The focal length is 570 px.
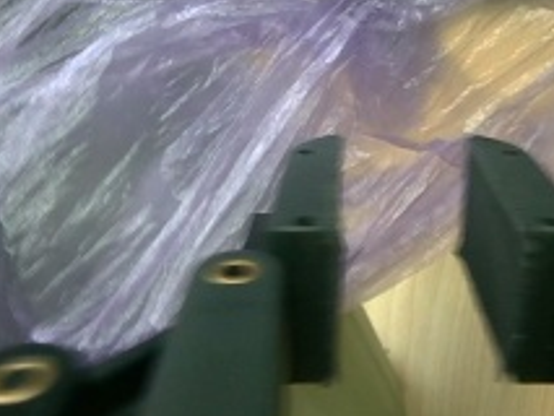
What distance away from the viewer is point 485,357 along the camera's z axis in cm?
31.6

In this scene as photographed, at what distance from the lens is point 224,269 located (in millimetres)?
80

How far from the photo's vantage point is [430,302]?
354mm

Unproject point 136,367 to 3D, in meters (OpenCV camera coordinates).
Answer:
(-0.017, 0.020, 0.074)

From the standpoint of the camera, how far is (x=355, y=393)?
0.257 meters

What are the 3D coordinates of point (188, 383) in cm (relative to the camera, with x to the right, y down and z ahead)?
(-0.8, 1.7, 5.9)

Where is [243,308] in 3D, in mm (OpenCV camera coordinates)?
(-4, 12, 70)

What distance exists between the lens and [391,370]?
0.319 meters

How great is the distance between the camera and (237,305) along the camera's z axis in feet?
0.231

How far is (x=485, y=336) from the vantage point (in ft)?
1.061

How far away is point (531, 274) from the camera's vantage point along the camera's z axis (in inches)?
2.97

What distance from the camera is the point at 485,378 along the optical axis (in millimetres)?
309
